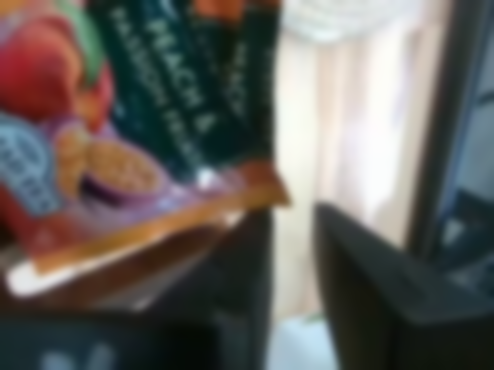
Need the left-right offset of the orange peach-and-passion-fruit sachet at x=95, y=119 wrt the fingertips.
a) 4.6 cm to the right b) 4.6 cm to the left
b
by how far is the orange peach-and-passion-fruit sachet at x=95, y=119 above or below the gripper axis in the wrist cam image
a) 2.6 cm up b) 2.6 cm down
a
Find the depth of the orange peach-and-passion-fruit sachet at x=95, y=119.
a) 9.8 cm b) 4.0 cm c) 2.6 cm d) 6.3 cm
a
